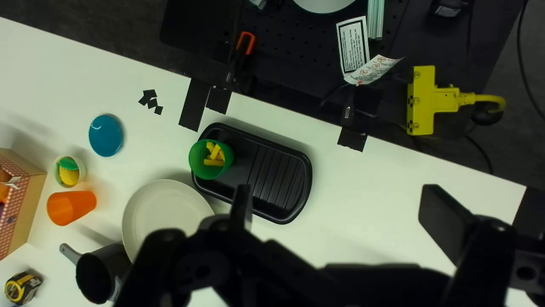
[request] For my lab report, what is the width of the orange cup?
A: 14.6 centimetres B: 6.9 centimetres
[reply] B
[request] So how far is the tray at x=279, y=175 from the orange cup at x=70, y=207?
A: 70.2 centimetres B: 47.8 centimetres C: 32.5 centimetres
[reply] B
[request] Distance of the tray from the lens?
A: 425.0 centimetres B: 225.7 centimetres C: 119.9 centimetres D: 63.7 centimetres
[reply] D
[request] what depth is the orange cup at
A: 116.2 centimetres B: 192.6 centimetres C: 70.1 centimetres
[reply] C
